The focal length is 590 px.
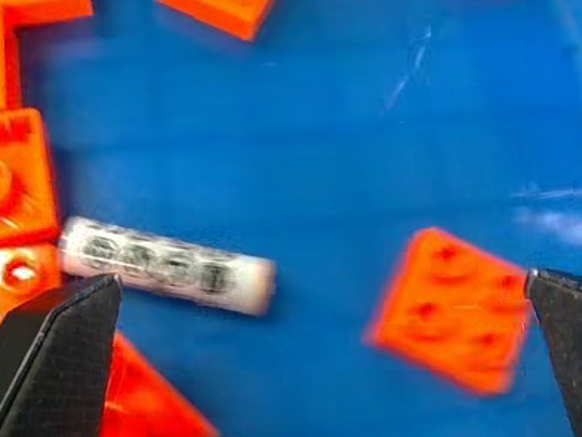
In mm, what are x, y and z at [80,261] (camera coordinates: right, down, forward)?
(-48, 10, 129)

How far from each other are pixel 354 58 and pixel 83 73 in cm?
7.8

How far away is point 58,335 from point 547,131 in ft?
0.510

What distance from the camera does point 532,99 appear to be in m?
0.184

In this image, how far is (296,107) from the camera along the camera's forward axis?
16.7cm

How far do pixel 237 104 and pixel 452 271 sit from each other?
0.072m

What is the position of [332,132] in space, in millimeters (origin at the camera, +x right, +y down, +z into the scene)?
(11, -24, 166)

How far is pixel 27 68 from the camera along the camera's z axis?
0.503ft

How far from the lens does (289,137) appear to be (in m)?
0.163

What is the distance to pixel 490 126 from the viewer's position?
0.583 feet

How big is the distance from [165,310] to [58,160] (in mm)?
48

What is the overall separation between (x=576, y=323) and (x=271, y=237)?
0.075m

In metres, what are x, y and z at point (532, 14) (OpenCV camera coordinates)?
(0.076, -0.065, 0.196)

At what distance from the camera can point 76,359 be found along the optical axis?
78 millimetres

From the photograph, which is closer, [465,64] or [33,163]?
[33,163]

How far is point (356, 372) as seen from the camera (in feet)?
0.458

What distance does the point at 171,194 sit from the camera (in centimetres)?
14.9

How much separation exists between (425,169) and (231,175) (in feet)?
0.178

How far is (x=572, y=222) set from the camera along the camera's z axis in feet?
0.554

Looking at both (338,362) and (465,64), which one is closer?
(338,362)
